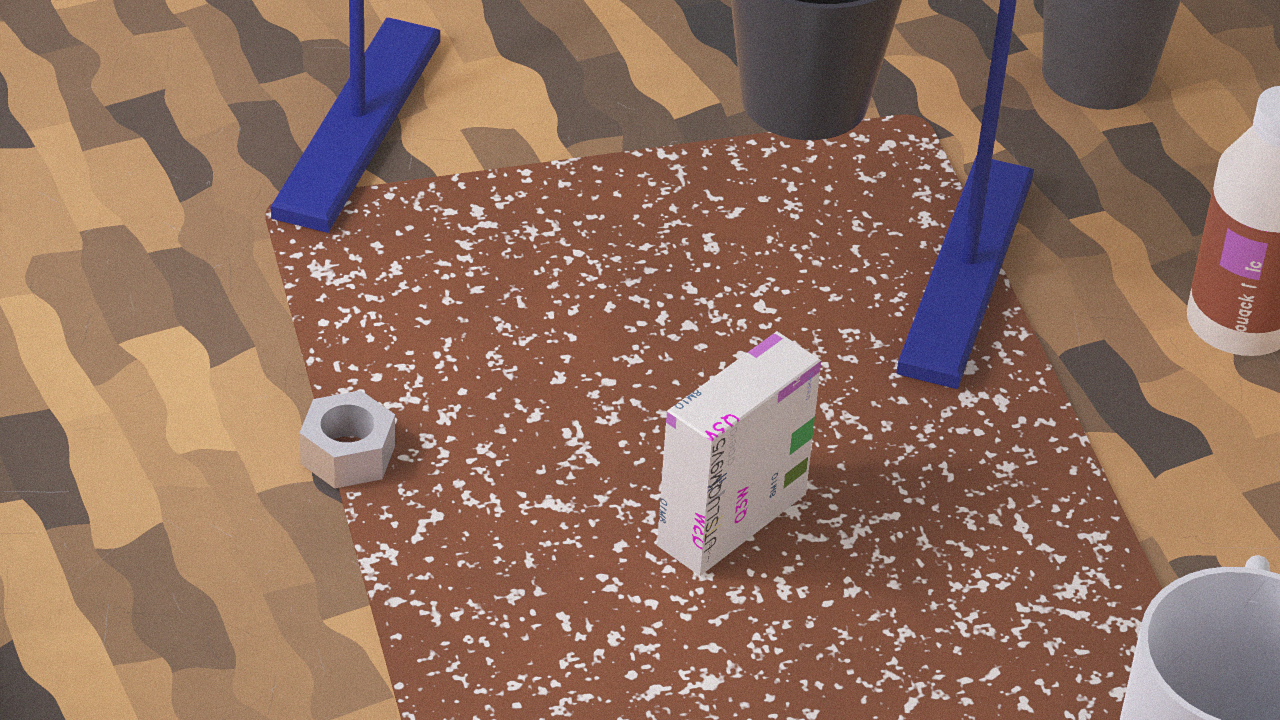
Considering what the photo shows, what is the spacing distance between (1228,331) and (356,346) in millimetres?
416

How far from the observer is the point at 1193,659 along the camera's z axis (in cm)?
139.4

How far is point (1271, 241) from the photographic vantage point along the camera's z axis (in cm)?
155.5

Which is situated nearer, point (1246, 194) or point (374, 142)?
point (1246, 194)

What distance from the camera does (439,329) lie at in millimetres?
1590

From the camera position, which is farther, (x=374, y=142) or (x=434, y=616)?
(x=374, y=142)

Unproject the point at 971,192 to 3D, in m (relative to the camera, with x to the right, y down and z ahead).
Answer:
(0.158, -0.080, 1.596)

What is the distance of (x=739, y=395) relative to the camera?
4.736 feet

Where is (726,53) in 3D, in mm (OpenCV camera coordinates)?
(45, -161, 1755)

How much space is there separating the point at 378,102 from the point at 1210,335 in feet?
1.416

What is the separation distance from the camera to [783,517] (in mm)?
1511

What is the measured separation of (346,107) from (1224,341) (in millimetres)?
452

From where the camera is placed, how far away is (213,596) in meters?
1.463

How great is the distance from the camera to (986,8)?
1.794m

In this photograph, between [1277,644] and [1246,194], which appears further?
[1246,194]

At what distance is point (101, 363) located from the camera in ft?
5.135

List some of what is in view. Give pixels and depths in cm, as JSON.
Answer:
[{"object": "box", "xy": [737, 452], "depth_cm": 144.7}]

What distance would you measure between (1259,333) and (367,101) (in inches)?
18.09
